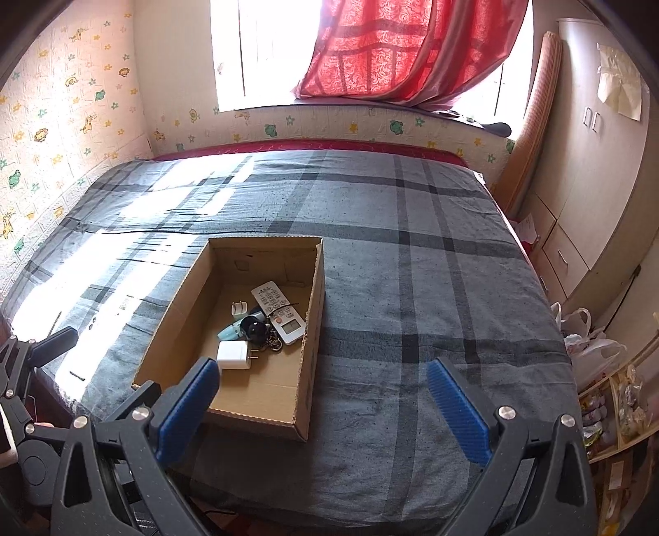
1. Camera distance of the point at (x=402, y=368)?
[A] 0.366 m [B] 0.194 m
A
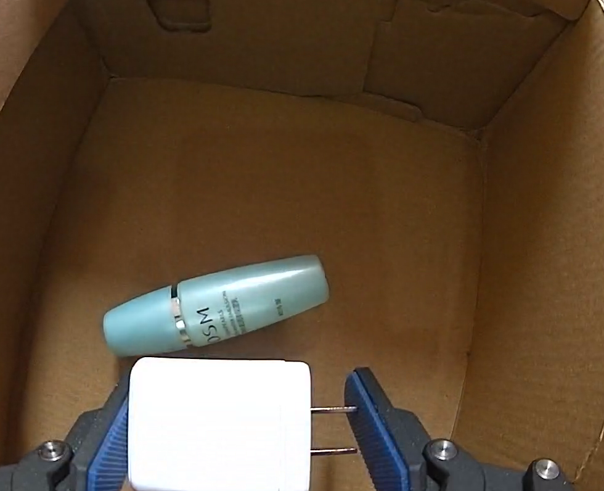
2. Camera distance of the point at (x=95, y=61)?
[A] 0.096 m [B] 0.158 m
B
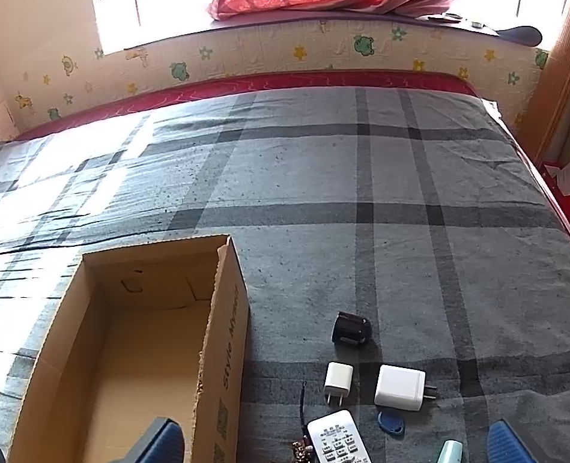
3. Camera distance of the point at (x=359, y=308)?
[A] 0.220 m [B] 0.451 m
B
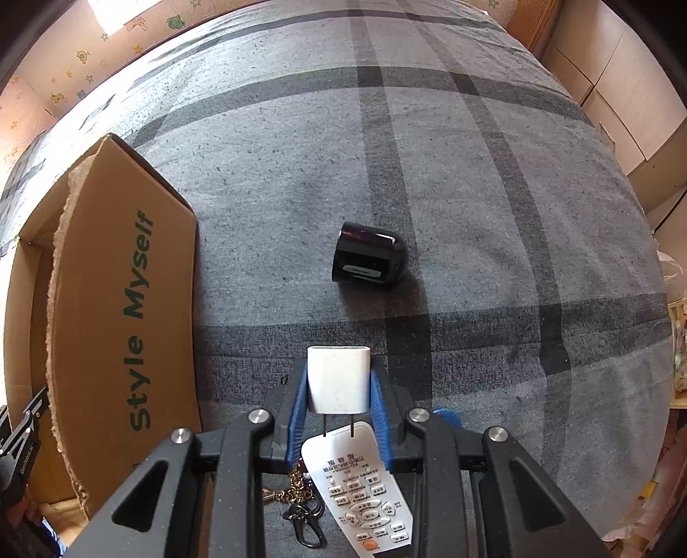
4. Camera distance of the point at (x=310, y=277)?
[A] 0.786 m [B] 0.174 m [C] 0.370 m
B
